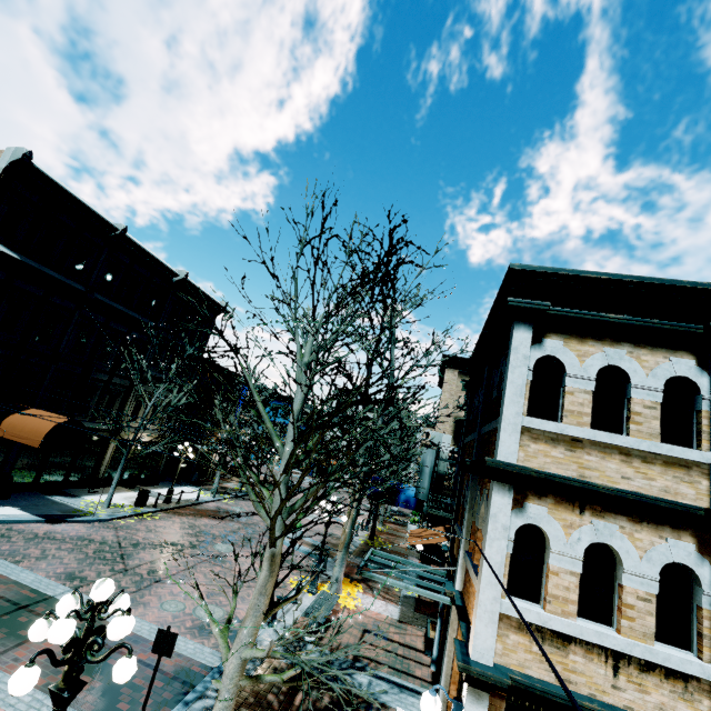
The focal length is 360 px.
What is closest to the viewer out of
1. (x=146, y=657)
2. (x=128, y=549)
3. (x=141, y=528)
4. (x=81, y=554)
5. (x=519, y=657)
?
(x=519, y=657)

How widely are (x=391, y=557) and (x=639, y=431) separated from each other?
8327mm

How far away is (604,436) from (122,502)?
2298 cm

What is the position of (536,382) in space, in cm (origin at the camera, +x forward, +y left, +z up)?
(634, -322, -49)

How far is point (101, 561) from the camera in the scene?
12.9m

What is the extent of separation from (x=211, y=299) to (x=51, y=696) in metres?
25.8

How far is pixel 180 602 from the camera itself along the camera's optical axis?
11453 mm

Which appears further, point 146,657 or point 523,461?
point 146,657

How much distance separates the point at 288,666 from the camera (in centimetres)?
948

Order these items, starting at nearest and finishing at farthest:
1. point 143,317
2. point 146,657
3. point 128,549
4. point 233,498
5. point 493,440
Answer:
1. point 493,440
2. point 146,657
3. point 128,549
4. point 143,317
5. point 233,498

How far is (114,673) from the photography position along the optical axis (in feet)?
12.8

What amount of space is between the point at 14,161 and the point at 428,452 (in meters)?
23.8

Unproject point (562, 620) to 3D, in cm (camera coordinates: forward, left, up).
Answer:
(512, -298, -382)

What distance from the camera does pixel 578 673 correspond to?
4.99 m

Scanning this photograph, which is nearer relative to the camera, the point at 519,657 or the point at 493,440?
the point at 519,657

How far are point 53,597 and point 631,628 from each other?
13908mm

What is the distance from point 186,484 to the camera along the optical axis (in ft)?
91.1

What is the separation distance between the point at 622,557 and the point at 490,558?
6.21 ft

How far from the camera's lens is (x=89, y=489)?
1986 cm

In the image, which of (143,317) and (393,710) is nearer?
(393,710)

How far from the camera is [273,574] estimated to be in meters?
5.62

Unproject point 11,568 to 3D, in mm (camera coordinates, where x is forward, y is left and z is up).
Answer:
(11109, 10745, -6648)

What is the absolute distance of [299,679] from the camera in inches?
357
